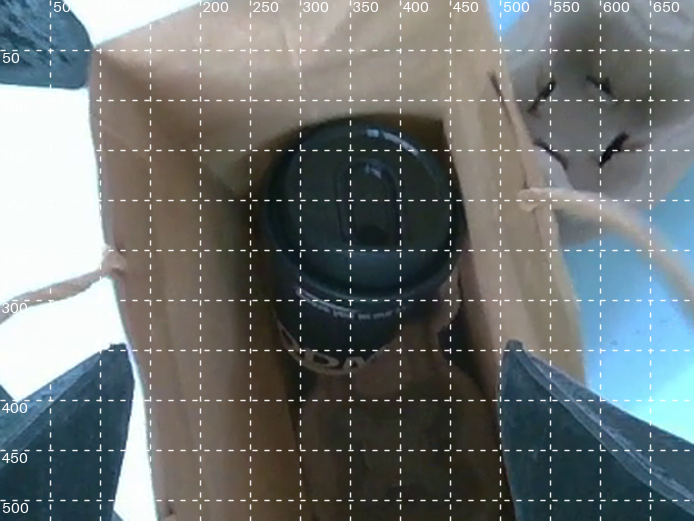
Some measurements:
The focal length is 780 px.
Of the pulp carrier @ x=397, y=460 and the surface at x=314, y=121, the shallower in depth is the surface at x=314, y=121.
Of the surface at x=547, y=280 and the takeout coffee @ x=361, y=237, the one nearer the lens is the surface at x=547, y=280.
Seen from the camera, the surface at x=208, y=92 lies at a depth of 26.7cm.
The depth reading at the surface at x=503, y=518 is 42.9cm.
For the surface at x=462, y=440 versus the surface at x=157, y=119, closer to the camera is the surface at x=157, y=119.
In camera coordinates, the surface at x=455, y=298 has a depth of 43.6cm.
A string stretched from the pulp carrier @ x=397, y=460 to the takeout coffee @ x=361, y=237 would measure 17.7cm.
